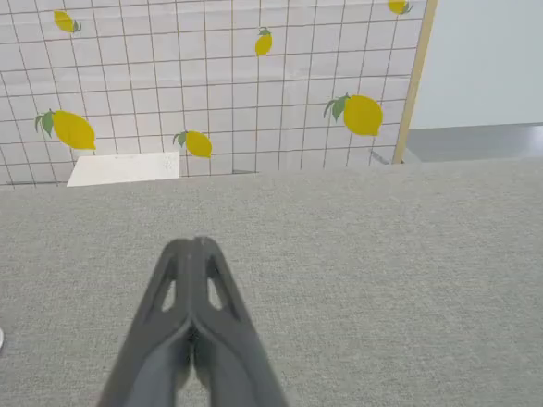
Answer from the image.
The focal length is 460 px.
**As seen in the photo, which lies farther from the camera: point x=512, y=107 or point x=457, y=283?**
point x=512, y=107

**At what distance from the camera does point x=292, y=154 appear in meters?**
0.981

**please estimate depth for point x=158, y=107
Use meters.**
0.874

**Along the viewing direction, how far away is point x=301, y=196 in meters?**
0.408

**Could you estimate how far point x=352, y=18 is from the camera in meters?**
0.851

